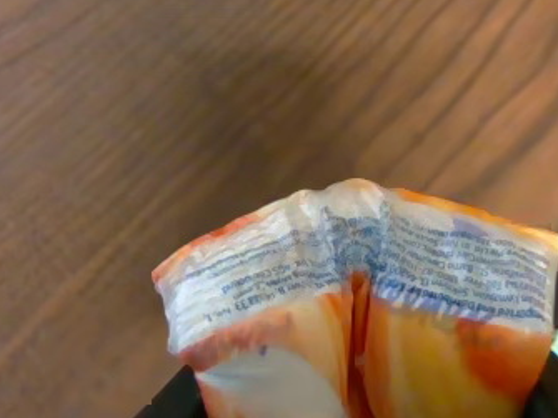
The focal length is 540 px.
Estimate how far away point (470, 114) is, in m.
0.20
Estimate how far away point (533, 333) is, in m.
0.07
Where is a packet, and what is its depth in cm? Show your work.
Location: (358, 303)
Edge pixels: (170, 325), (552, 325)
Size in pixels = 552 - 170 = 382 px
True size ~ 5.0 cm
Depth = focal length * true size / size in pixels = 540 * 5.0 / 382 = 7.1 cm
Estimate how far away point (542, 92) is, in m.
0.20
